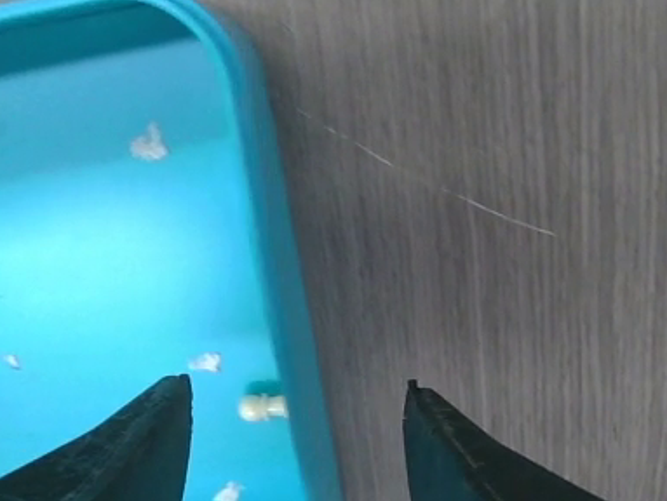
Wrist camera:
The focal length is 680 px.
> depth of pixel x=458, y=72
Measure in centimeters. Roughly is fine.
19 centimeters
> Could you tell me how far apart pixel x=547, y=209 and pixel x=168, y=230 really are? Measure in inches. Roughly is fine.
4 inches
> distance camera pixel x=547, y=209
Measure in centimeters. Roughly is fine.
20 centimeters
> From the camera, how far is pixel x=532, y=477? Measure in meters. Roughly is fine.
0.09 meters
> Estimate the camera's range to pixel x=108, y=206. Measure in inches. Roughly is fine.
8 inches
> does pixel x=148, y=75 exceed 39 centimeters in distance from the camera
No
